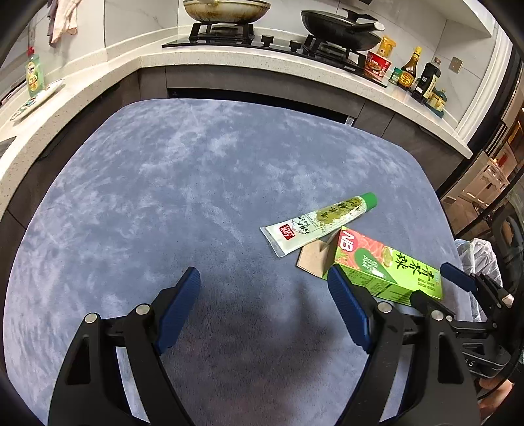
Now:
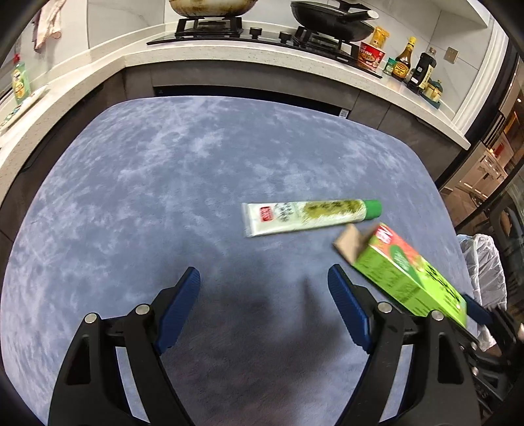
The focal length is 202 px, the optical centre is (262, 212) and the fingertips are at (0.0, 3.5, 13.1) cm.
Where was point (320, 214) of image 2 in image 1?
[332, 219]
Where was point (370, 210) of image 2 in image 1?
[369, 204]
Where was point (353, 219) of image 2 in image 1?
[357, 215]
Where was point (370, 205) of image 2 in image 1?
[368, 200]
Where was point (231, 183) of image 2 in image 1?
[246, 181]
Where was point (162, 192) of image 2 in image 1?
[183, 185]
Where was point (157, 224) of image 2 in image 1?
[178, 213]
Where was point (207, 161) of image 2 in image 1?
[224, 159]
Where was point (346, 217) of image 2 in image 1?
[352, 215]
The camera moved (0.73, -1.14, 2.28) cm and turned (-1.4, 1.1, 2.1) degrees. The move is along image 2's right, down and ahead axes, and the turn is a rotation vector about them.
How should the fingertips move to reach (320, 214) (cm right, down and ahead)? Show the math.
Same point in image 1: (332, 219)
Lens distortion: too large to triangulate
Depth by eye ≈ 17.5 cm
Right of the camera = (x − centre x) × depth ÷ focal length = (320 − 262) × 17.5 ÷ 202 = 5.0 cm
Down from the camera = (y − centre y) × depth ÷ focal length = (214 − 212) × 17.5 ÷ 202 = 0.2 cm
From the fingertips = (right, down, depth) − fingertips = (5.0, 0.2, 17.5) − (0.0, 3.5, 13.1) = (5.0, -3.3, 4.4) cm
Between the fingers? no
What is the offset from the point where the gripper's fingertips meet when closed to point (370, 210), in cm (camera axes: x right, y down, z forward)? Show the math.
Same point in image 1: (369, 204)
Lens distortion: too large to triangulate
Depth by eye ≈ 18.4 cm
Right of the camera ≈ 11.0 cm
Down from the camera ≈ -0.2 cm
From the fingertips = (right, down, depth) − fingertips = (11.0, -0.2, 18.4) − (0.0, 3.5, 13.1) = (11.0, -3.7, 5.3) cm
Between the fingers? no
